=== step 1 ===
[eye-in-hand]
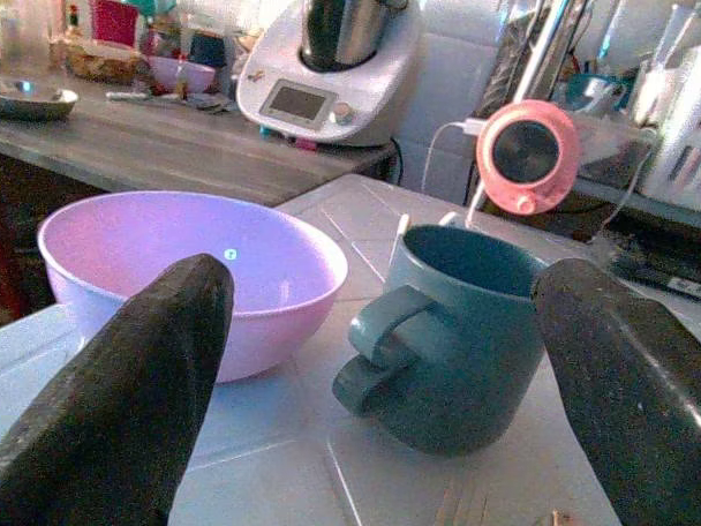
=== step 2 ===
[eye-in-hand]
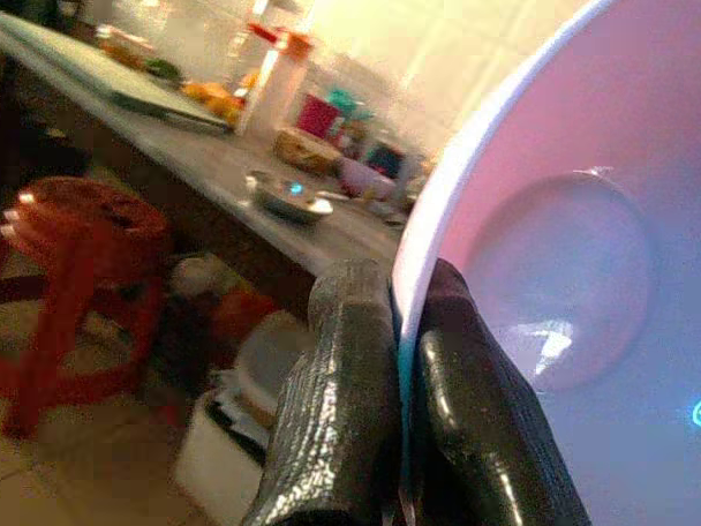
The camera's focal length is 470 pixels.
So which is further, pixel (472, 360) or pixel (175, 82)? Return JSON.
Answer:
{"answer": "pixel (175, 82)"}
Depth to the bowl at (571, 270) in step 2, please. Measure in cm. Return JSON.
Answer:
{"answer_cm": 13.4}
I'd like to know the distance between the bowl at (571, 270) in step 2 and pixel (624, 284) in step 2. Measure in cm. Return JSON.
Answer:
{"answer_cm": 1.8}
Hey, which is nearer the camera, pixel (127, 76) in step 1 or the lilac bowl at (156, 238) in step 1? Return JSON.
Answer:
{"answer": "lilac bowl at (156, 238) in step 1"}
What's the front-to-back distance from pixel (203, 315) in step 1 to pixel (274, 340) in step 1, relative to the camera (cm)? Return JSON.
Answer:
{"answer_cm": 12.5}
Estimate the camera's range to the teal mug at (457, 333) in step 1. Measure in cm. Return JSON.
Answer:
{"answer_cm": 19.0}
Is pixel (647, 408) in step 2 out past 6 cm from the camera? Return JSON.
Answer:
{"answer": true}
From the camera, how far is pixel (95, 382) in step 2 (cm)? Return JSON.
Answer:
{"answer_cm": 101.5}
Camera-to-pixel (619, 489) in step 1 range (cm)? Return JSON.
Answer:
{"answer_cm": 7.2}
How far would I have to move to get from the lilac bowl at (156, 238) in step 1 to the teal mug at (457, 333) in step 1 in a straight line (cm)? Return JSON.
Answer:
{"answer_cm": 17.8}
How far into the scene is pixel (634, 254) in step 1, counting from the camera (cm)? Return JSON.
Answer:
{"answer_cm": 57.0}
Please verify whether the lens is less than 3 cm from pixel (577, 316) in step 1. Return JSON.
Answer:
{"answer": false}
